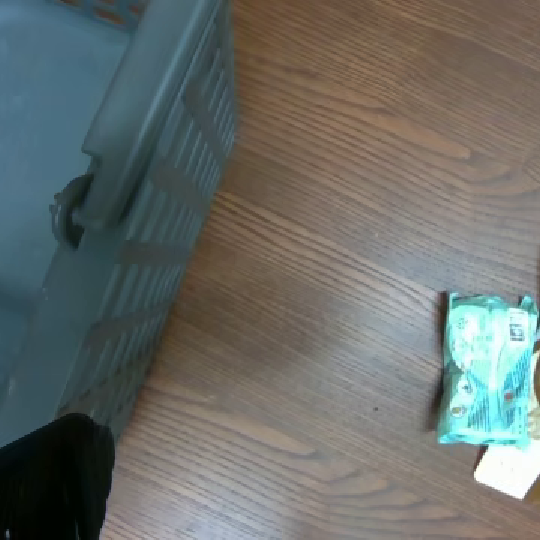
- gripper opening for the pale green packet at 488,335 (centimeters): 6.8
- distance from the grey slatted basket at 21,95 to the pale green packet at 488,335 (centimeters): 42.3
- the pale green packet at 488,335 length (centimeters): 11.7
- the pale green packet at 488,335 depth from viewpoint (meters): 0.388
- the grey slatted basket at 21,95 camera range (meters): 0.392
